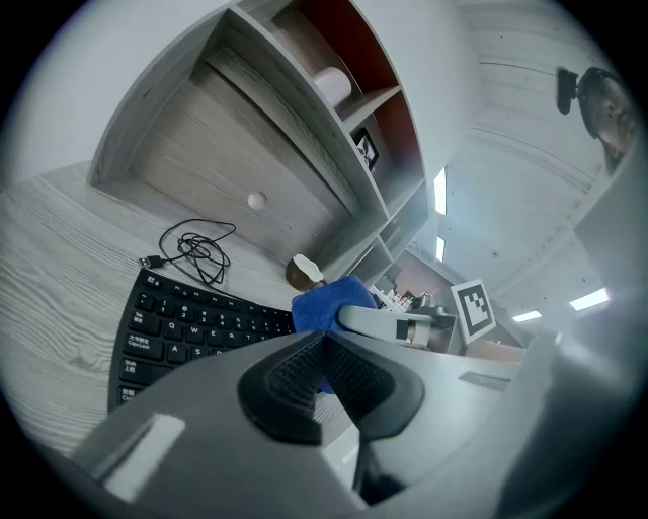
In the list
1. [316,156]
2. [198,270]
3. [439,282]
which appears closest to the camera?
[198,270]

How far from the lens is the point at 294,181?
39.2cm

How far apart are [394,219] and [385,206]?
1.198 ft

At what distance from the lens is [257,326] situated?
0.541ft

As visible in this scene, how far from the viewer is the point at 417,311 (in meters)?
0.181

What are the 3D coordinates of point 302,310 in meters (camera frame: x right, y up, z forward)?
(-0.023, -0.060, 0.167)

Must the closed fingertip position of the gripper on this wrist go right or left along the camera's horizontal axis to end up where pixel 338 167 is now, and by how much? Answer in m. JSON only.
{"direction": "right", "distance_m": 0.037}

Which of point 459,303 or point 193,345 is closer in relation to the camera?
point 193,345

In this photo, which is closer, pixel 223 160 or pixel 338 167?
pixel 223 160

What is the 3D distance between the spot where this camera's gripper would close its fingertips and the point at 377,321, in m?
0.063

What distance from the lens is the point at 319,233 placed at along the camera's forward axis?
539 millimetres

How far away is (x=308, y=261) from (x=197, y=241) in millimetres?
293

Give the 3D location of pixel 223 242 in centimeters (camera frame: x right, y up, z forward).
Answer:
(-22.1, 3.4, 30.3)

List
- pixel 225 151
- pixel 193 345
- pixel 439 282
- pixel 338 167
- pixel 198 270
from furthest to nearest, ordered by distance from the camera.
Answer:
pixel 439 282 → pixel 338 167 → pixel 225 151 → pixel 198 270 → pixel 193 345

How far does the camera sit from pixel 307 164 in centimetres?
37.8

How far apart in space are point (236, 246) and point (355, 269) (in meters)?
0.577

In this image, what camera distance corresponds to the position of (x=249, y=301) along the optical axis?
0.212 meters

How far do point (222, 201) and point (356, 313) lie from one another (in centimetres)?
38.5

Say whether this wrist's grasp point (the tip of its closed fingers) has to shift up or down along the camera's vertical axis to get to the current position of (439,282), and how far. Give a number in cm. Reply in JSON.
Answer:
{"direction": "down", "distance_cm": 72.3}

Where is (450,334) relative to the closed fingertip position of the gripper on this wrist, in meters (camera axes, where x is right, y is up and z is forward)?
(0.119, -0.023, 0.008)

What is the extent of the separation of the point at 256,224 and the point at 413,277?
543.7cm

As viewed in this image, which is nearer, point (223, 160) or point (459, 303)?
point (459, 303)

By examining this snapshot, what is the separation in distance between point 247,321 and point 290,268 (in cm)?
24.1

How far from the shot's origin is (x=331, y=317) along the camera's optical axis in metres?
0.163

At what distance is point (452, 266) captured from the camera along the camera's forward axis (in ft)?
12.651

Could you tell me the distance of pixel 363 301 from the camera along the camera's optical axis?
190mm

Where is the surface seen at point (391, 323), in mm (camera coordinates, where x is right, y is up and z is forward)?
(70, -68, 142)
